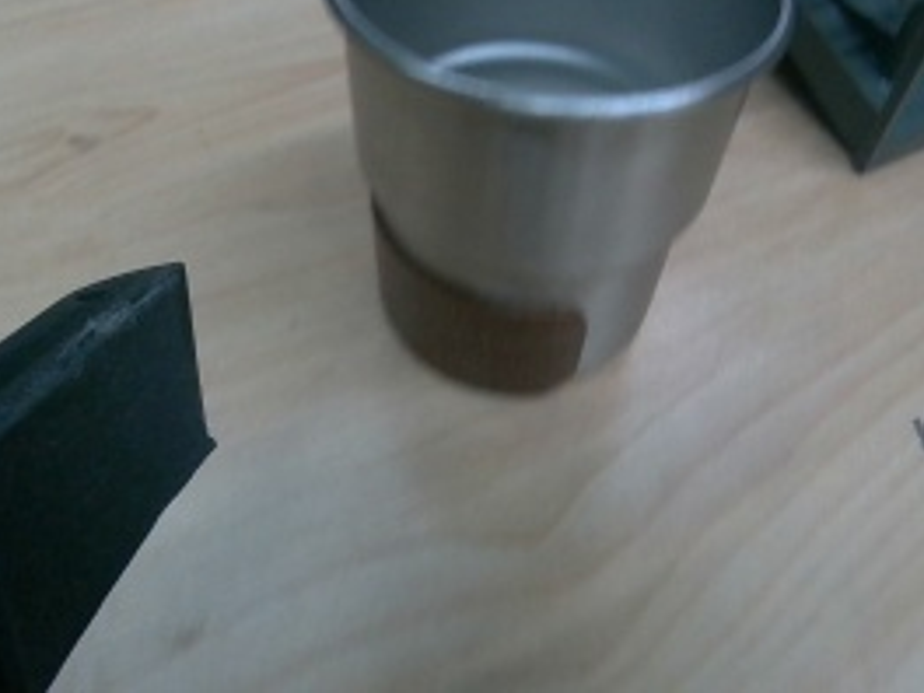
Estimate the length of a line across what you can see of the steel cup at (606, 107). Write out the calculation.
Real size ≈ 6.7 cm
Opposite edges: (357, 156), (755, 78)
Size in pixels = √((755 - 357)² + (156 - 78)²) = 406 px
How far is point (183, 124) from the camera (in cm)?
22.0
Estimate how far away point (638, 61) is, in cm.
17.0
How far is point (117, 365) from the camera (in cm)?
7.0
